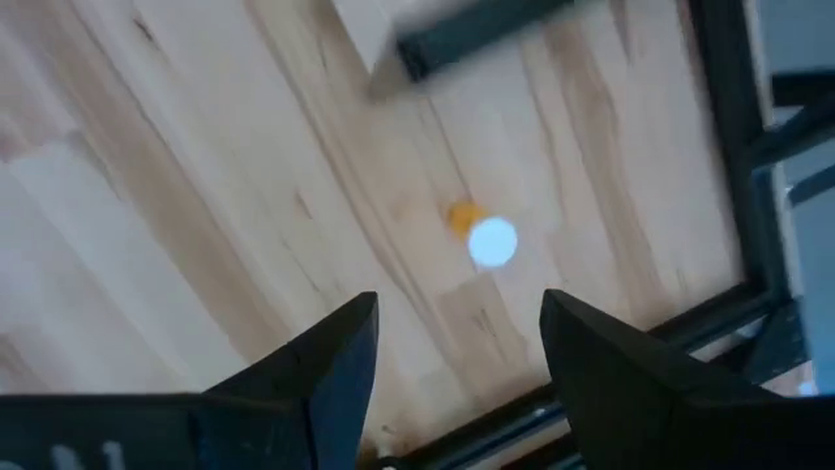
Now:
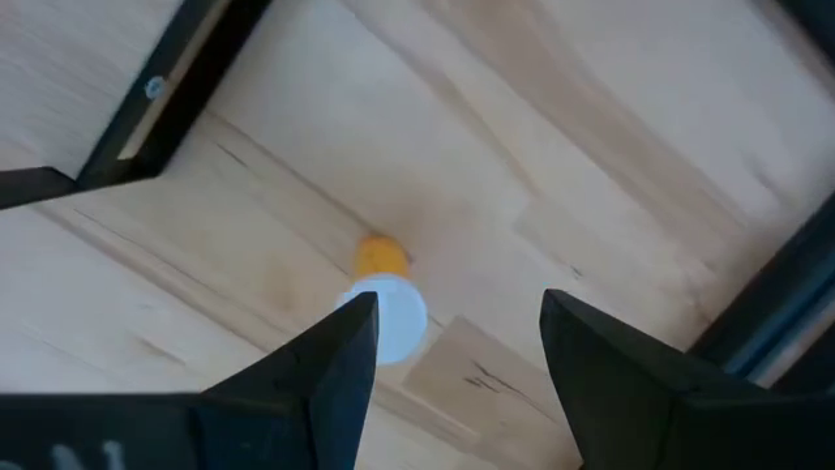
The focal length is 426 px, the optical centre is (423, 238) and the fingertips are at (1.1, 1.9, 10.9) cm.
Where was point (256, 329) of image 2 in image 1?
[373, 226]
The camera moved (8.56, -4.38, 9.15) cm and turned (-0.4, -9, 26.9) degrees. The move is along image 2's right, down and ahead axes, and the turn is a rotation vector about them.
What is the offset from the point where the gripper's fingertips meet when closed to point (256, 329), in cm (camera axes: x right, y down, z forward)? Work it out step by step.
In image 1: (373, 226)
Lens distortion: small
Without the rotation = (373, 226) rotated by (0.4, 9, -26.9) degrees = (437, 232)
Parallax in x = 437 - 256 = 181 px
Pixels from centre = 437 - 423 = 14 px
Depth = (focal length * move right - pixels from centre * move ahead) / parallax = (426 * 8.56 - 14 * 9.15) / 181 = (3646.56 - 128.1) / 181 = 3518.46 / 181 = 19.4 cm
Right of the camera = (x - centre x) * depth / focal length = (256 - 423) * 19.4 / 426 = -7.6 cm
Down from the camera = (y - centre y) * depth / focal length = (329 - 238) * 19.4 / 426 = 4.1 cm
Offset = (right, down, depth) - fingertips = (-7.6, 4.1, 19.4) - (1.1, 1.9, 10.9) = (-8.7, 2.2, 8.5) cm
Would closing now pinch that exact spot? no
